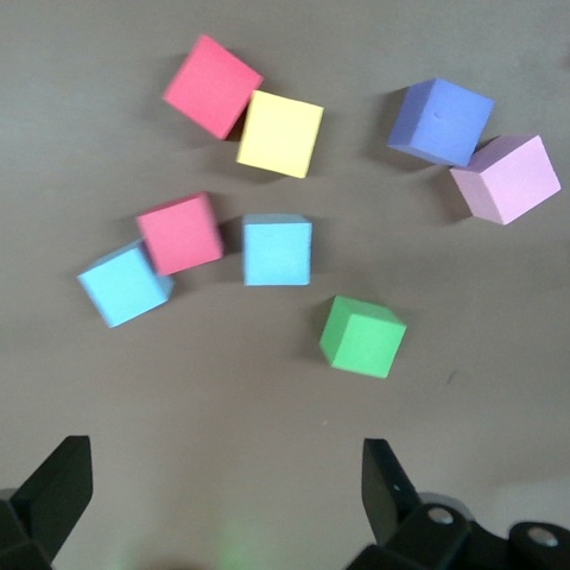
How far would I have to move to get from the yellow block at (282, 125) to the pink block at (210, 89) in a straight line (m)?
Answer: Around 0.068 metres.
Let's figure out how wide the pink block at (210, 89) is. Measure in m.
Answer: About 0.061 metres across.
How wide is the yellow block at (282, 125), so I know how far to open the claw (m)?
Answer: Just about 0.063 metres.
